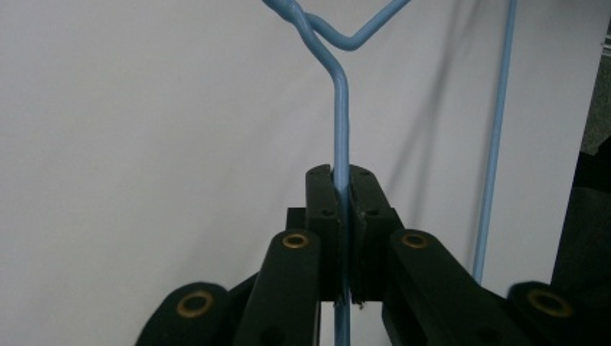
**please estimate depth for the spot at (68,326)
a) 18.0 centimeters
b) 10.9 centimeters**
a

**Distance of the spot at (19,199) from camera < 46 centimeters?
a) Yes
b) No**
a

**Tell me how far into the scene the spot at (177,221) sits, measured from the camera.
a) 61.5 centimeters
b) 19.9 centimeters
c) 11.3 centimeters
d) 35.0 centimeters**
b

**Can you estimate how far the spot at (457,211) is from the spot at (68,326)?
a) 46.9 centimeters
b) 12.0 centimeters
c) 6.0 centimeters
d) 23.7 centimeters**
d

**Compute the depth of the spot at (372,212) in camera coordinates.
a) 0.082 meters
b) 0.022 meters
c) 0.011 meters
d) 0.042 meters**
a

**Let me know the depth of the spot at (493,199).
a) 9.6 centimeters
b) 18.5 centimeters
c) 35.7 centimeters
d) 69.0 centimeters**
b

